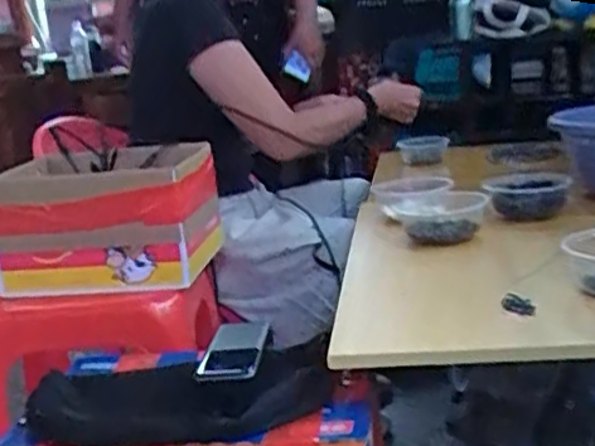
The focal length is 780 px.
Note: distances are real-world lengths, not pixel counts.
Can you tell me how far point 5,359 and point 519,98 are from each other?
1.229 m

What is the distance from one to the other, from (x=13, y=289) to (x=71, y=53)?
5.661 feet

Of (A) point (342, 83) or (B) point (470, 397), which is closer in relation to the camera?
(B) point (470, 397)

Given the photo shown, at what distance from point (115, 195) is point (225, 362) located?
1.491ft

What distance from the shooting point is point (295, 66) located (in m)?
1.875

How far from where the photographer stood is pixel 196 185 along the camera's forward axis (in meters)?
1.209

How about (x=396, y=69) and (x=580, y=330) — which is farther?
(x=396, y=69)

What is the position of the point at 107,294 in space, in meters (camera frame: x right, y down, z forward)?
(-0.264, 0.099, 1.086)

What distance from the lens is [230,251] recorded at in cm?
134.9

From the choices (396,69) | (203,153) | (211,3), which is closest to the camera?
(203,153)

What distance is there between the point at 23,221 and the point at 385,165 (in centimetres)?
67.9

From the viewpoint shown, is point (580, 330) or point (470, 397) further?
point (470, 397)

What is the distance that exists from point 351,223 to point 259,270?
0.577 ft

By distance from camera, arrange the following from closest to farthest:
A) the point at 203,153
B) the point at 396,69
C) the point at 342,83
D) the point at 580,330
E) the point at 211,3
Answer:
the point at 580,330 < the point at 203,153 < the point at 211,3 < the point at 396,69 < the point at 342,83

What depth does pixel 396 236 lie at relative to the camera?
926 mm

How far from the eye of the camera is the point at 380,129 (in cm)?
141.2

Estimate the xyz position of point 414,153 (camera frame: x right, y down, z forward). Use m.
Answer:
(0.238, -0.143, 1.589)

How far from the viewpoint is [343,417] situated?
650 mm

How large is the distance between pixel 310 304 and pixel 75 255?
16.73 inches

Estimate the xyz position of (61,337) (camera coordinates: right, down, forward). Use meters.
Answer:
(-0.330, 0.159, 1.090)

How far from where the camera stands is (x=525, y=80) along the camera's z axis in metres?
1.707

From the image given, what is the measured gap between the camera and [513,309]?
69.1 cm

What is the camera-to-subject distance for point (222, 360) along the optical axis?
0.709 m
